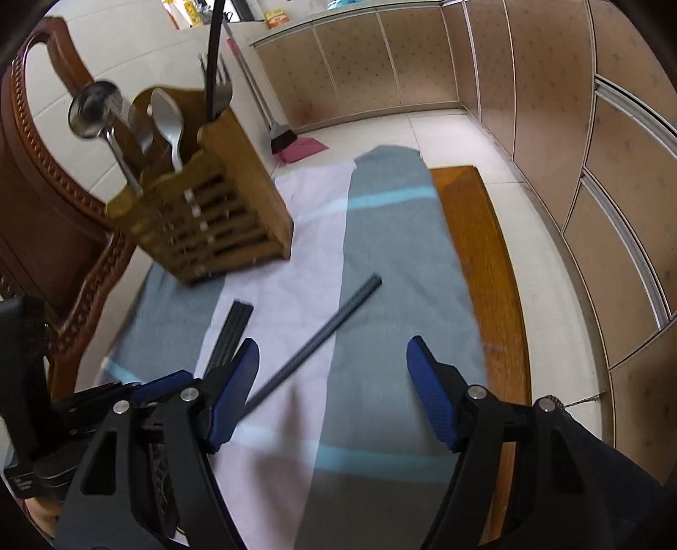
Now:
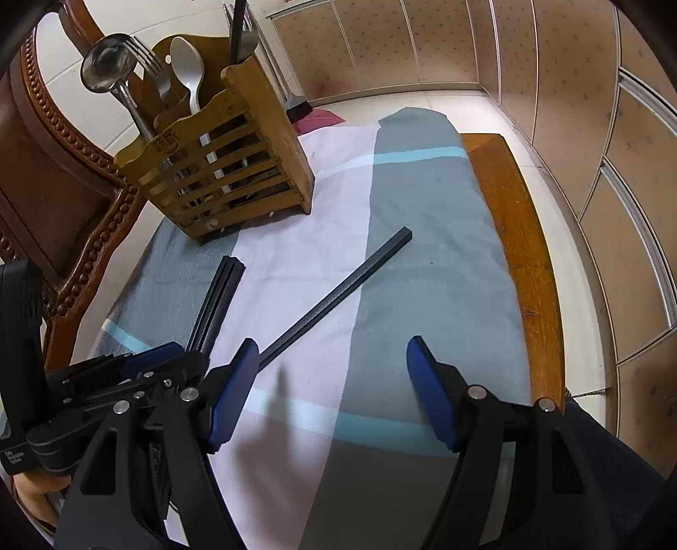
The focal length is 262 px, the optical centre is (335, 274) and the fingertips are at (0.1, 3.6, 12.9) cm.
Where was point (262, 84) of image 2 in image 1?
[239, 138]
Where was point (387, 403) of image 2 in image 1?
[361, 436]
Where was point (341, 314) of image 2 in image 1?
[318, 359]
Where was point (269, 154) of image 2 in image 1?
[246, 210]
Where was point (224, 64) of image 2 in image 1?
[201, 120]
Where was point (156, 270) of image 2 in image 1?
[149, 312]
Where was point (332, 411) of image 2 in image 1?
[313, 444]
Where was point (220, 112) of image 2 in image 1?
[199, 172]
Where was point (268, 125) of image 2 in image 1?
[245, 181]
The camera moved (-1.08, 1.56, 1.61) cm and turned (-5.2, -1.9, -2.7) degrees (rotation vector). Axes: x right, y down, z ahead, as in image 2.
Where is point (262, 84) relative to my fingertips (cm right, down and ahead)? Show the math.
In image 1: (239, 138)
Lens distortion: too large to triangulate
Depth ≈ 15.5 cm
Right of the camera ≈ -5.6 cm
Down from the camera ≈ -14.5 cm
From the fingertips = (right, down, depth) − fingertips = (-5.6, -14.5, 15.5) − (0.1, 3.6, 12.9) = (-5.7, -18.1, 2.6) cm
Between the fingers? no
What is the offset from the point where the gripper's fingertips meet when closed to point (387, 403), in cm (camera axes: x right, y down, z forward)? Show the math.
In image 1: (361, 436)
Lens distortion: too large to triangulate
Depth ≈ 11.2 cm
Right of the camera ≈ 2.5 cm
Down from the camera ≈ 6.2 cm
From the fingertips = (right, down, depth) − fingertips = (2.5, 6.2, 11.2) − (0.1, 3.6, 12.9) = (2.4, 2.6, -1.7) cm
Between the fingers? no
